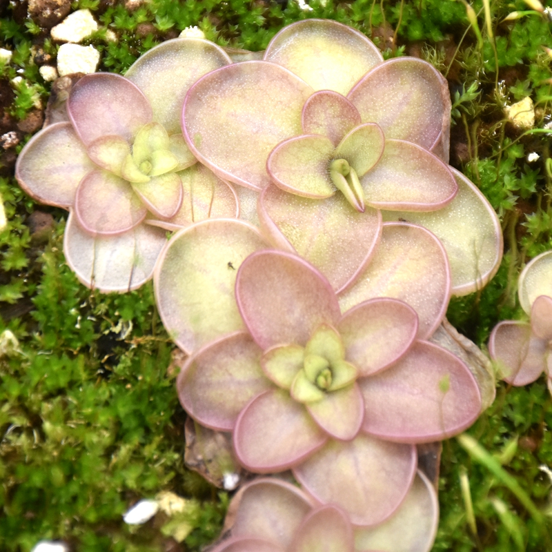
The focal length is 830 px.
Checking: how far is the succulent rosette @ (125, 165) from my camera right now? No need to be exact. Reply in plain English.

Roughly 12cm from the viewpoint.

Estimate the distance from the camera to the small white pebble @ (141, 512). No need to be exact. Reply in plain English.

Somewhere near 11cm.

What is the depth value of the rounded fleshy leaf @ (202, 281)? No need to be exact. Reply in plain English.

Close to 11cm.

